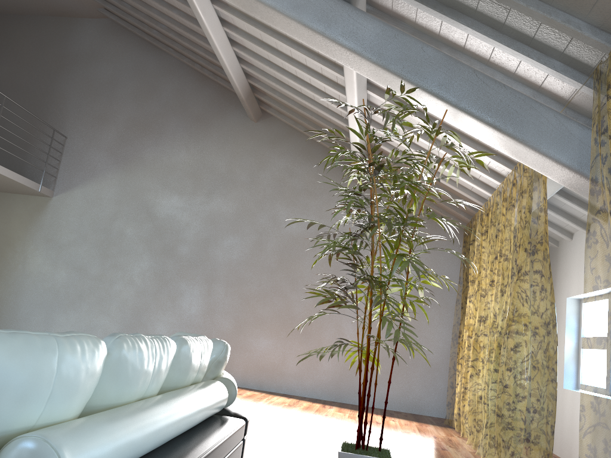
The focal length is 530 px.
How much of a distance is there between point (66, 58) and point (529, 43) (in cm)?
825

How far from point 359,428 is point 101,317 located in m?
6.20

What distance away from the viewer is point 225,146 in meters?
8.50

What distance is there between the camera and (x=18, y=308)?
328 inches

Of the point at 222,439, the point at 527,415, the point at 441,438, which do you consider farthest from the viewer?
the point at 527,415

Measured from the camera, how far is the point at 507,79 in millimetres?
3874

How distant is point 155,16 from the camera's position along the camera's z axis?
771 cm

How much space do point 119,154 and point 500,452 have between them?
12.6 m

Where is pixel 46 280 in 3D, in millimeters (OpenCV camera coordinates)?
(-4102, 817, 8372)

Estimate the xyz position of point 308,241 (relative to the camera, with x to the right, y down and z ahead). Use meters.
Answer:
(0.05, 0.19, 8.01)

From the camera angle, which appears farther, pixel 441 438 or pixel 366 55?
pixel 441 438

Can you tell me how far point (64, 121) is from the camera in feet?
29.3

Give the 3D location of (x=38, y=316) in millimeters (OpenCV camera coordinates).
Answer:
(-4168, 1365, 8260)

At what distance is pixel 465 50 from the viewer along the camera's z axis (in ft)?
12.8

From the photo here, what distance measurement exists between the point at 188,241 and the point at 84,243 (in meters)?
1.72

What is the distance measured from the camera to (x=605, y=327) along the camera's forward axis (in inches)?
355

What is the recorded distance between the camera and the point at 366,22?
368 centimetres

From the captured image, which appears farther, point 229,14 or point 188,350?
point 229,14

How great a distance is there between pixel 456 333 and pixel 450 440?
1212 centimetres

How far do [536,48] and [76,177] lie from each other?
24.5ft

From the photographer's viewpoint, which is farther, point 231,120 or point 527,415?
point 527,415

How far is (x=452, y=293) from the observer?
7603mm

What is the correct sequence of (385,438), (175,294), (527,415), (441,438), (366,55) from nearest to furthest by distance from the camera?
(366,55) < (385,438) < (441,438) < (175,294) < (527,415)
